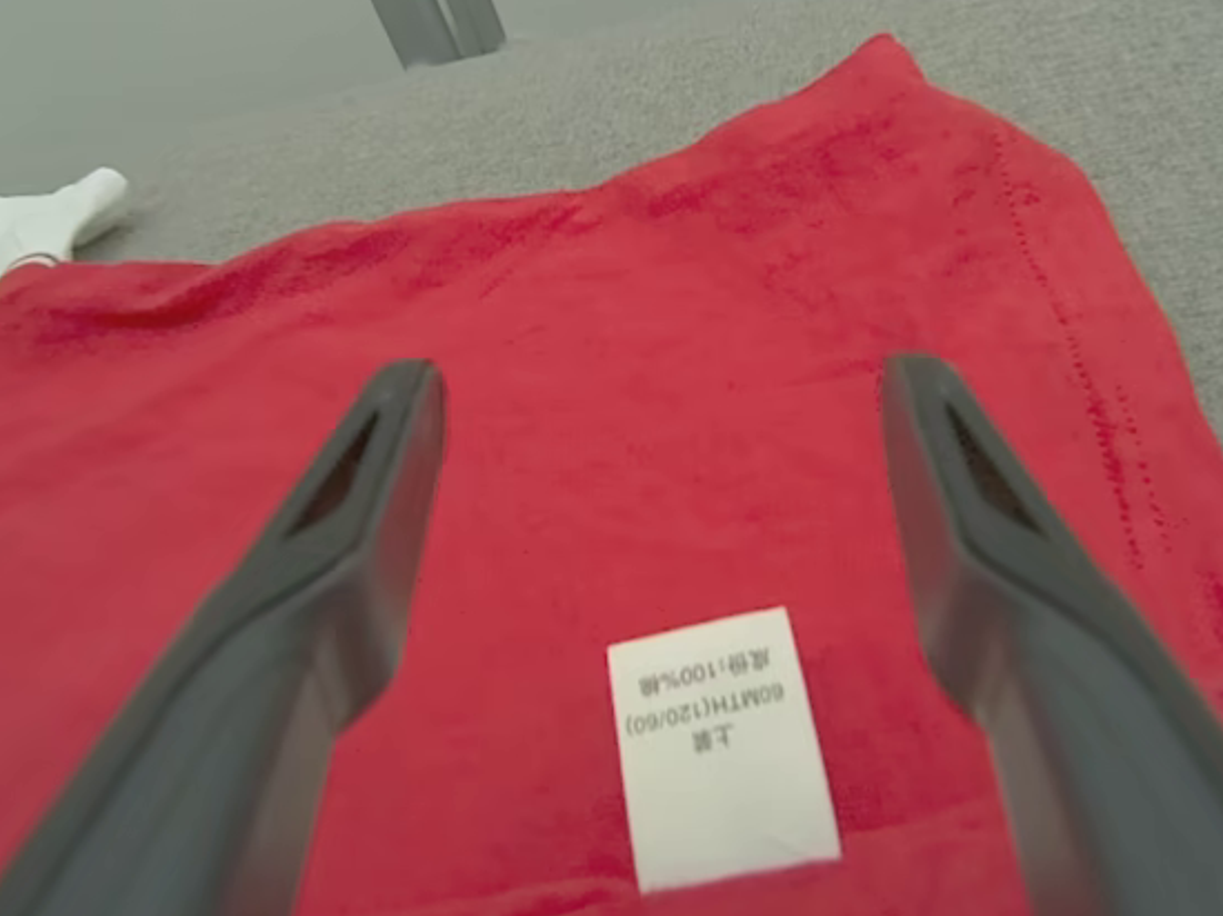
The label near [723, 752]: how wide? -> roughly 3 cm
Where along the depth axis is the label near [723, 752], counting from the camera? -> roughly 15 cm
